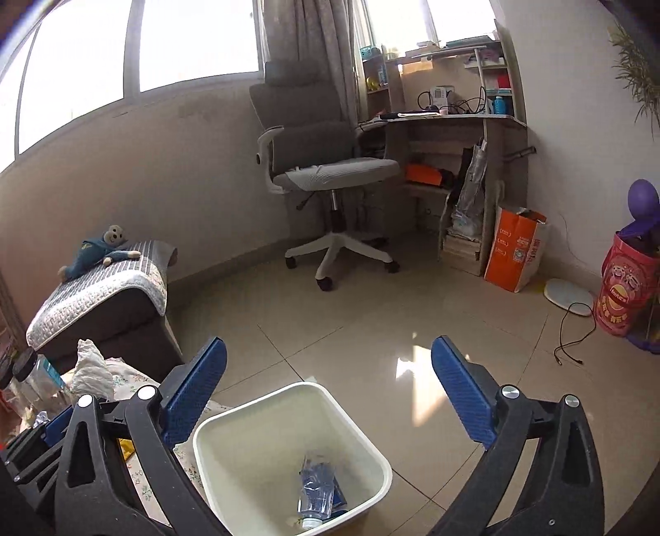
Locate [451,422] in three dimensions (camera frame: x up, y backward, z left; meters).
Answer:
(-0.364, -0.477, -0.287)

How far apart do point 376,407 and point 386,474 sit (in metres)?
0.371

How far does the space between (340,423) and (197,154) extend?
1245 mm

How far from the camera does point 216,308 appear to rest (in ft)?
3.419

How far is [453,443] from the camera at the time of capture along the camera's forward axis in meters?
0.427

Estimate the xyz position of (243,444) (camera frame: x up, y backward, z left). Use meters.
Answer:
(-0.283, -0.325, 0.141)

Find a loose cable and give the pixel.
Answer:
(573, 330)

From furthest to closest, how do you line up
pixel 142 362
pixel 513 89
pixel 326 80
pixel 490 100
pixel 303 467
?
pixel 326 80
pixel 490 100
pixel 513 89
pixel 142 362
pixel 303 467

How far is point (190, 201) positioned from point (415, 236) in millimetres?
1269

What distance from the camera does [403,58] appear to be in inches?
42.49

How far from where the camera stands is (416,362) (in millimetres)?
672

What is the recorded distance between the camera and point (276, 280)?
3.929ft

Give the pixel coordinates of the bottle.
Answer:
(316,491)

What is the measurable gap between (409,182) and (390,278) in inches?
24.67

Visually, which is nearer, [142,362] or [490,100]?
[142,362]

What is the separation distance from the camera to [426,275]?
107.4cm

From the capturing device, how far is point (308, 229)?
143.5 centimetres

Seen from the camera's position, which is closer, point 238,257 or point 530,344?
point 530,344

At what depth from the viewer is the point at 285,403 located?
34.5cm

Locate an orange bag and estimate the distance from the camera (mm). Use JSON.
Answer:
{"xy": [516, 256], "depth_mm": 802}
